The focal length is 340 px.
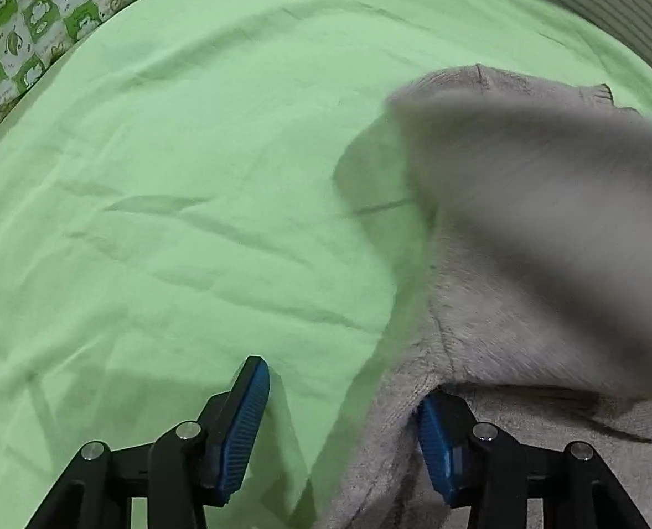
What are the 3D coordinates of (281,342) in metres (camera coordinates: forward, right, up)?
(0.154, -0.020, -0.036)

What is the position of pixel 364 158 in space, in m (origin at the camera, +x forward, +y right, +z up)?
(0.183, 0.021, 0.059)

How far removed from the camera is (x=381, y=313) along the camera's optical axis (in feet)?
0.52

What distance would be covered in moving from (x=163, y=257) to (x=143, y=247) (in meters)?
0.01

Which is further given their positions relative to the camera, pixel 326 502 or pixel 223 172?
pixel 223 172

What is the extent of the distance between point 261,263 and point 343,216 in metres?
0.05

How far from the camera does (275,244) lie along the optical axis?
0.555 ft

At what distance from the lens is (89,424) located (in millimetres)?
132

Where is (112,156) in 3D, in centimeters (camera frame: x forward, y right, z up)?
(18.3, -13.9, 7.1)

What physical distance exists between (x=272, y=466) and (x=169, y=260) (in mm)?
114

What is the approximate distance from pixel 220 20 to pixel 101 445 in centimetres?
28.9

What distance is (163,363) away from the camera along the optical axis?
14.7cm

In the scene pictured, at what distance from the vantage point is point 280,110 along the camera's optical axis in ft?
0.63

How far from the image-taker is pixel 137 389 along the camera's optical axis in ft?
0.47

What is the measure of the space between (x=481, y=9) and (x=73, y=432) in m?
0.43

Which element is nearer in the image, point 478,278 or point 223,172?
point 478,278

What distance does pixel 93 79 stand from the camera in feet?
0.67

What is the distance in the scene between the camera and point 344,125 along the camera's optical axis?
7.42 inches

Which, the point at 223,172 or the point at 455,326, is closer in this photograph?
the point at 455,326

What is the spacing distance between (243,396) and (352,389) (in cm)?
6.4

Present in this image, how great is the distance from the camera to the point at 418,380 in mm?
111
